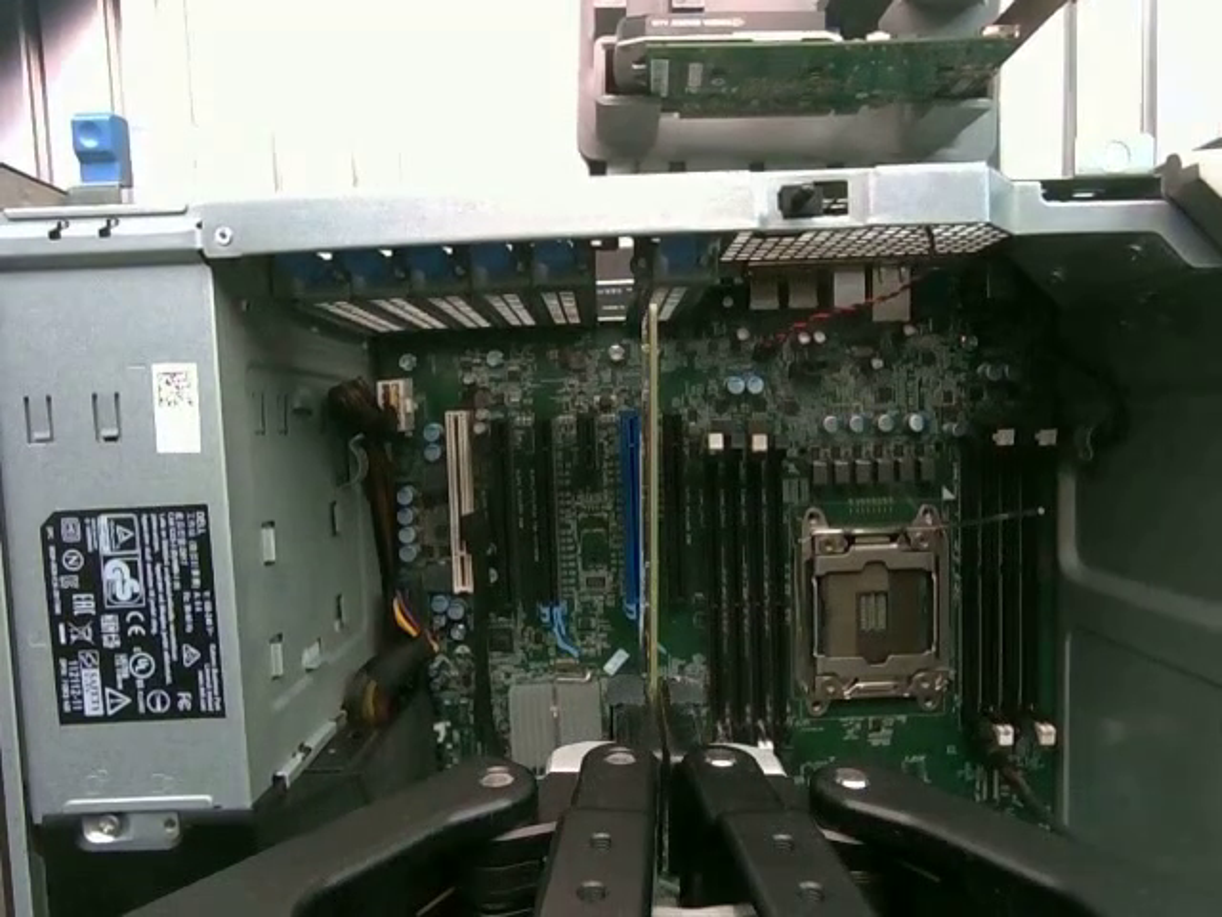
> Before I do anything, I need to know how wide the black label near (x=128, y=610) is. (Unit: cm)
4.9 centimetres
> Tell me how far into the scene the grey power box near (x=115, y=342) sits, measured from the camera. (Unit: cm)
21.7 centimetres
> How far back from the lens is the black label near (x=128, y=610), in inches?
8.7 inches
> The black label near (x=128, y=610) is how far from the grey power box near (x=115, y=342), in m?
0.079 metres
